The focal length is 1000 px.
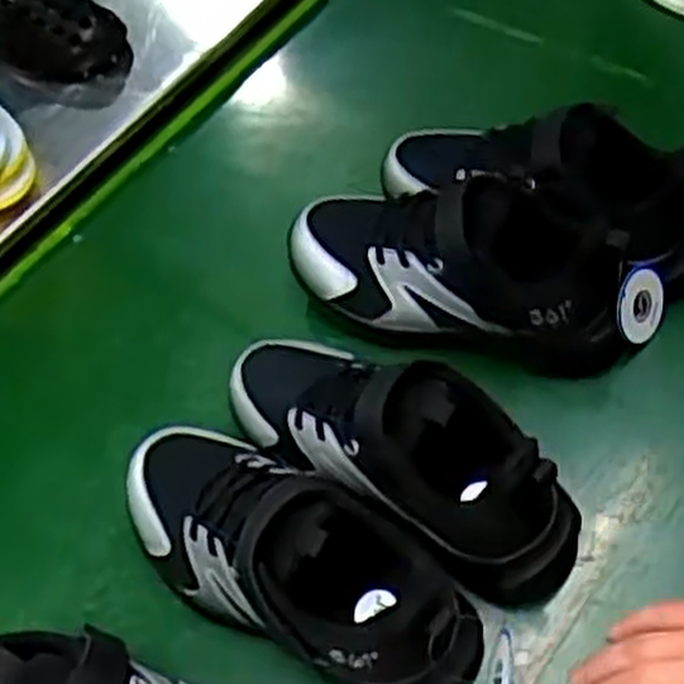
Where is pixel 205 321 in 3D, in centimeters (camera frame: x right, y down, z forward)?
(-9.1, -1.3, 69.5)

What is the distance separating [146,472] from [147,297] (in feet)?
0.639

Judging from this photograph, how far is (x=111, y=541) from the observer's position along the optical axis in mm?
581

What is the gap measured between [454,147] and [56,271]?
0.949ft

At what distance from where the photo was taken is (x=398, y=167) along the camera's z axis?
0.671m

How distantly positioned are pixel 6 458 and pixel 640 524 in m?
0.379

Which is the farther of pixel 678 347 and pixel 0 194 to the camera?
pixel 0 194

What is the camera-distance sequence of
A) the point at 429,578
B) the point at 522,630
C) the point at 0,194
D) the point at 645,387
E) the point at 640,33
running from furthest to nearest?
the point at 640,33 > the point at 0,194 > the point at 645,387 > the point at 522,630 > the point at 429,578

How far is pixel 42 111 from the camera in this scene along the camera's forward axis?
2.529 feet

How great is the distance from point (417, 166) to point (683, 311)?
0.199m

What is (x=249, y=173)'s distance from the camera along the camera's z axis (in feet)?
2.416

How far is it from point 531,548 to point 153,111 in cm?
45.1

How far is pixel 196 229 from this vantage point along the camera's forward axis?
72.6 centimetres

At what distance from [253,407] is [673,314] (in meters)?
0.263

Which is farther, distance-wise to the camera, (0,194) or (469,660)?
(0,194)

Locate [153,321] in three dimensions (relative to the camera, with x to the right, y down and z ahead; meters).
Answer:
(-0.126, -0.013, 0.700)

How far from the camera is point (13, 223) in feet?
2.390

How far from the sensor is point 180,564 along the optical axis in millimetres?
527

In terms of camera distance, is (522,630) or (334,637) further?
(522,630)

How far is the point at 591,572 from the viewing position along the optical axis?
1.709 feet

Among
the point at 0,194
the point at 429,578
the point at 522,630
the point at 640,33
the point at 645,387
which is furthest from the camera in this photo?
the point at 640,33

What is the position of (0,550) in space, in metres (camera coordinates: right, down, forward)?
(-0.195, 0.121, 0.599)

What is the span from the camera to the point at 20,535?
1.983 ft
